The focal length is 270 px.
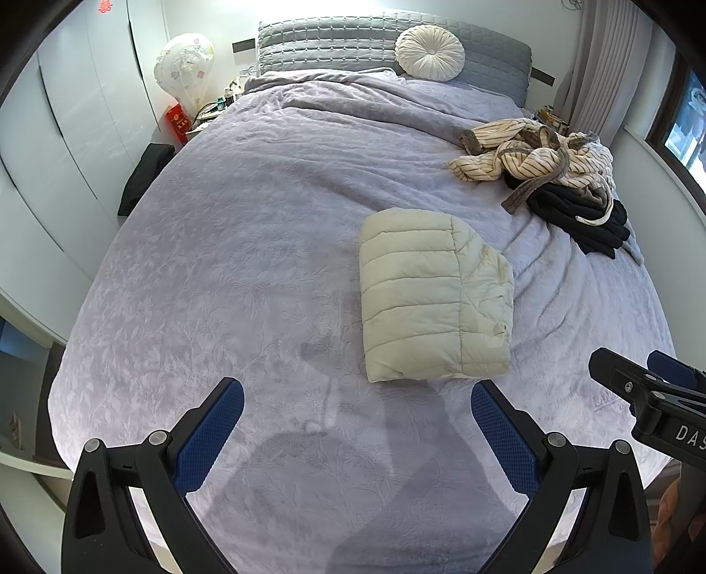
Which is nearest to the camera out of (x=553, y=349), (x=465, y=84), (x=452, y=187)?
(x=553, y=349)

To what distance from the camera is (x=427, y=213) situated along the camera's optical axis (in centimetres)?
42.8

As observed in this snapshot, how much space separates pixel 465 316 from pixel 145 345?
57.1cm

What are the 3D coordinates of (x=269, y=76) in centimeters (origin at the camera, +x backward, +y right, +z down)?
(-94.8, -41.1, -109.3)

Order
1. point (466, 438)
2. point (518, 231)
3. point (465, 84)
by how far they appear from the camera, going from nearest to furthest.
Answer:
point (466, 438) → point (518, 231) → point (465, 84)

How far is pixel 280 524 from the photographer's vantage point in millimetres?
276

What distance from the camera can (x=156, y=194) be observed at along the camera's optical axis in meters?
0.647

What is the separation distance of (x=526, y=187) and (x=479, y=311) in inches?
17.27

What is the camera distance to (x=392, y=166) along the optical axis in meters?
0.701

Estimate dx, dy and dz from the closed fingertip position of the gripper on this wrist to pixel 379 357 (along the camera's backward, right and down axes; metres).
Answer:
(-0.247, 0.036, 0.045)

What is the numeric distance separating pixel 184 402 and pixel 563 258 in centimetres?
86.0

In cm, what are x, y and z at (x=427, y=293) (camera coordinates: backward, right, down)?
(-38.0, 10.5, -1.1)

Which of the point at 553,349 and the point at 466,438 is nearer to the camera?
the point at 466,438

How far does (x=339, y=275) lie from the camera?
0.502 meters

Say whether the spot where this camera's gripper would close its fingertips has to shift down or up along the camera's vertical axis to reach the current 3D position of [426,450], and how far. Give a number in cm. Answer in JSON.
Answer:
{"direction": "down", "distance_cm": 17.5}

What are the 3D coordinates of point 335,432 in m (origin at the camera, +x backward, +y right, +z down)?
(-0.359, -0.026, 0.187)

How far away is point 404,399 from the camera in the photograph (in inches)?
14.79

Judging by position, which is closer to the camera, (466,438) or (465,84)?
(466,438)

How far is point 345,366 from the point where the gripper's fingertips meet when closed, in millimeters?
292

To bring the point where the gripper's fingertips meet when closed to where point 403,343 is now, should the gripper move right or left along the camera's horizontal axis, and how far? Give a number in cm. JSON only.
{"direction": "right", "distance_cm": 6.8}

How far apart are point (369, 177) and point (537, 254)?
1.478 ft

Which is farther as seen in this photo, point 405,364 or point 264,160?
point 264,160

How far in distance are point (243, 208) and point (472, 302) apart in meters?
0.547

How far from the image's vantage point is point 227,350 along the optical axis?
42.5cm

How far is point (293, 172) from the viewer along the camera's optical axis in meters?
0.665

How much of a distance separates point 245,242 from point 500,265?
50.2cm

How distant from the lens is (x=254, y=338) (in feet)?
1.435
